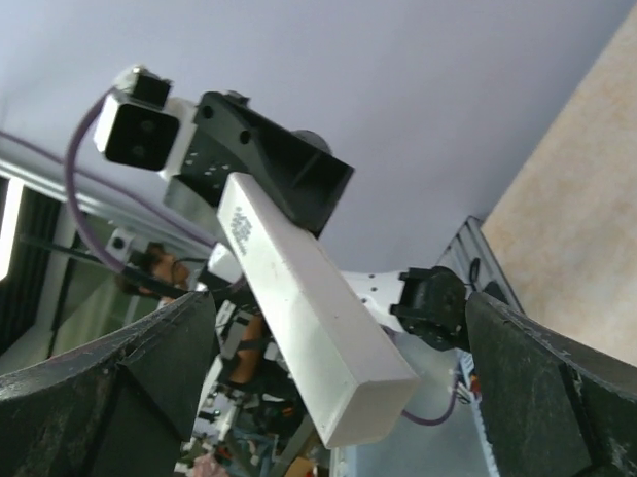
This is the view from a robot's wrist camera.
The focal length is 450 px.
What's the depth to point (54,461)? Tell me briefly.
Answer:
Its depth is about 7.0 cm.
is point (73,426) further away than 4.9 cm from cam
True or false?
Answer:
True
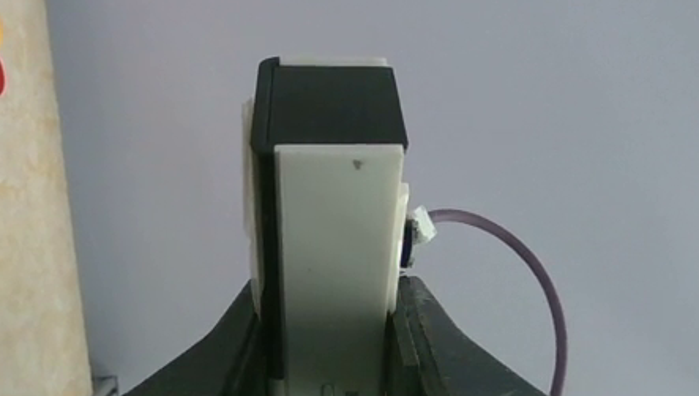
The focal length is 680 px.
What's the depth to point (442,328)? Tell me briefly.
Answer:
Its depth is about 12.0 cm.
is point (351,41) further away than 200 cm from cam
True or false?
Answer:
False
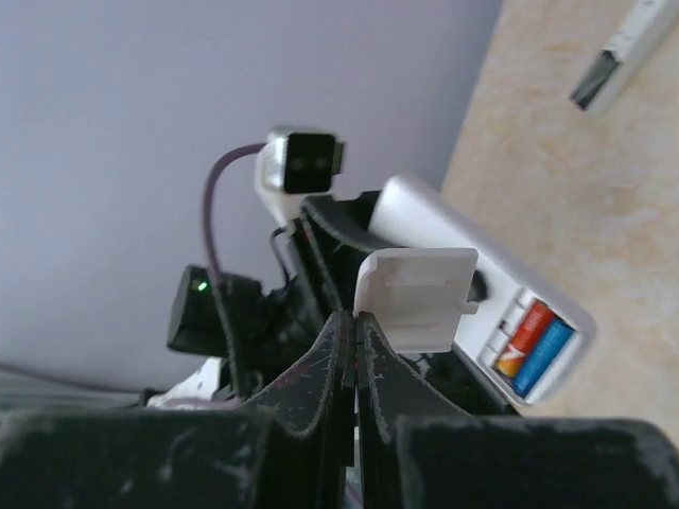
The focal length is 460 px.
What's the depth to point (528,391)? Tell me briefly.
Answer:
Its depth is about 20.0 cm.
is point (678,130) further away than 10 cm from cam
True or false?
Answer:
True
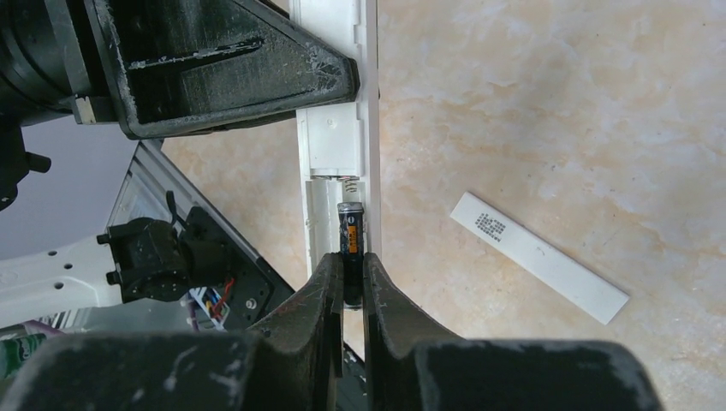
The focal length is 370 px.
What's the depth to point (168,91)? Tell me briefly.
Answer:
Its depth is about 13.7 cm.
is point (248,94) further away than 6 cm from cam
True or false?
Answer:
True
